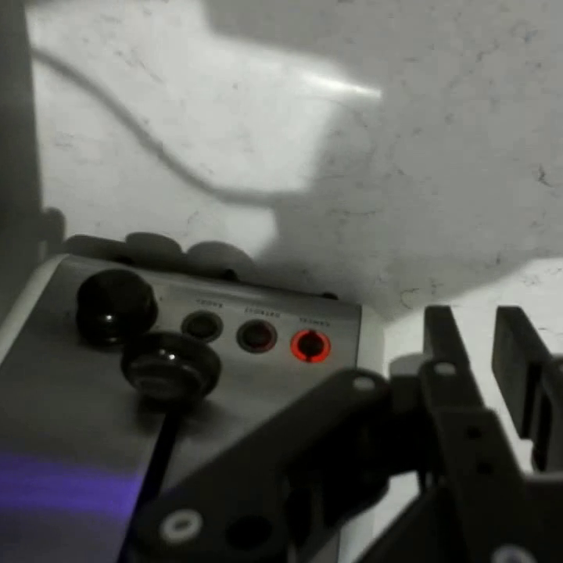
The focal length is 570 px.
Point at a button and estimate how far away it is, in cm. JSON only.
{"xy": [256, 333], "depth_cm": 23.4}
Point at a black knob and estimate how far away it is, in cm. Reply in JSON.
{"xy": [117, 306], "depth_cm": 21.5}
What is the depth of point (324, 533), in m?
0.111
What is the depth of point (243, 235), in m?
0.260
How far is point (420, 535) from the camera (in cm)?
8.3
